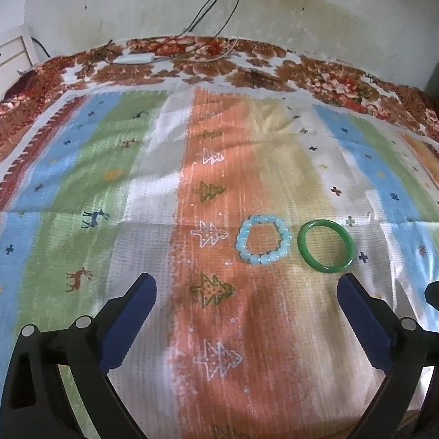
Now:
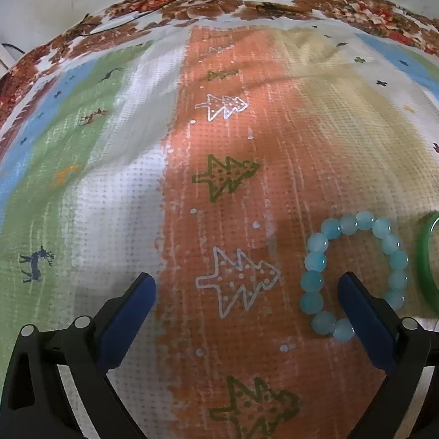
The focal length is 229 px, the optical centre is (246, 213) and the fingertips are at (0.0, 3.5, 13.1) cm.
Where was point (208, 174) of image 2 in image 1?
[200, 190]
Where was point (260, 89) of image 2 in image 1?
[232, 149]
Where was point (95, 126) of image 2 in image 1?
[132, 150]
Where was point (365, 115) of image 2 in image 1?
[289, 169]
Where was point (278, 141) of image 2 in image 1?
[236, 179]
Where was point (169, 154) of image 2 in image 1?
[181, 177]
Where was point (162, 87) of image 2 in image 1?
[175, 135]
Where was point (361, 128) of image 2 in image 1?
[283, 176]
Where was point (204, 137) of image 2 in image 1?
[199, 171]
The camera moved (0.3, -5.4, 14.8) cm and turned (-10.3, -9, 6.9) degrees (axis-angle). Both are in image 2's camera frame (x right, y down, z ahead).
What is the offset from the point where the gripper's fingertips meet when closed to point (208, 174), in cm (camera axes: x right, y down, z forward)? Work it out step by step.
Match in image 1: (200, 190)
Lens distortion: too large to triangulate
Depth by eye ≈ 13.9 cm
Right of the camera = (x - centre x) * depth / focal length = (208 - 246) * 13.9 / 229 = -2.3 cm
Down from the camera = (y - centre y) * depth / focal length = (174 - 213) * 13.9 / 229 = -2.4 cm
Offset = (right, down, depth) - fingertips = (-2.3, -2.4, 13.9) - (0.0, 3.5, 13.1) = (-2.3, -5.9, 0.8) cm
Is that point where the fingertips would close? no
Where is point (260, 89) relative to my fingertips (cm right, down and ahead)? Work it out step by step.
Match in image 1: (232, 149)
Lens distortion: too large to triangulate
Depth by eye ≈ 18.6 cm
Right of the camera ≈ 1.3 cm
Down from the camera ≈ -11.2 cm
Offset = (right, down, depth) - fingertips = (1.3, -11.2, 18.6) - (0.0, 3.5, 13.1) = (1.3, -14.7, 5.5) cm
Is that point where the fingertips would close? no
